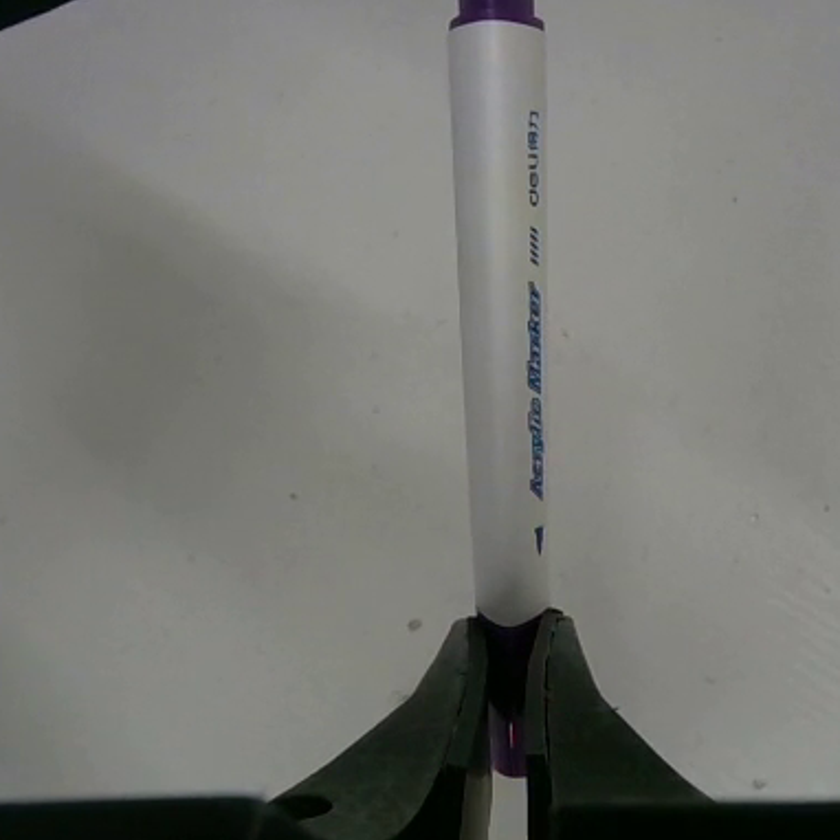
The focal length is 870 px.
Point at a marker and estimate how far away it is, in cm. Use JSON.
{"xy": [495, 34], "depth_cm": 11.0}
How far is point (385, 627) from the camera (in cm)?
31.6
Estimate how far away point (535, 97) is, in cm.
11.5
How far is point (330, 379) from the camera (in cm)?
32.3
